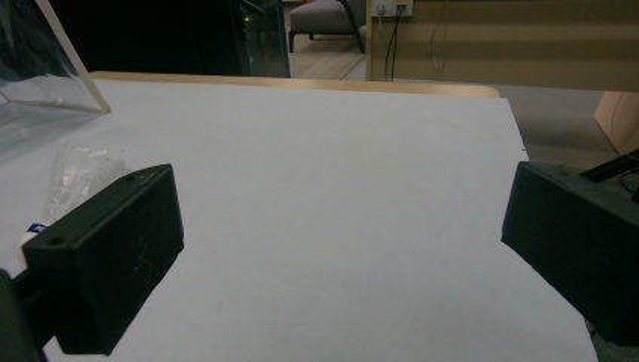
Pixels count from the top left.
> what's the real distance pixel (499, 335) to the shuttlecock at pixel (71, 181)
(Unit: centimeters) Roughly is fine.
~27 centimeters.
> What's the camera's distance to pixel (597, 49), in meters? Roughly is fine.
~1.12 meters.
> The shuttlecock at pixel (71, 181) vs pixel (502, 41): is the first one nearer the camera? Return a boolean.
True
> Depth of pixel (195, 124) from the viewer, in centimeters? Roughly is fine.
~38 centimeters.
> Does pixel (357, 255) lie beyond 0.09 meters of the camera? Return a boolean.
True
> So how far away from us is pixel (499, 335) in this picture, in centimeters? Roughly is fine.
~15 centimeters.
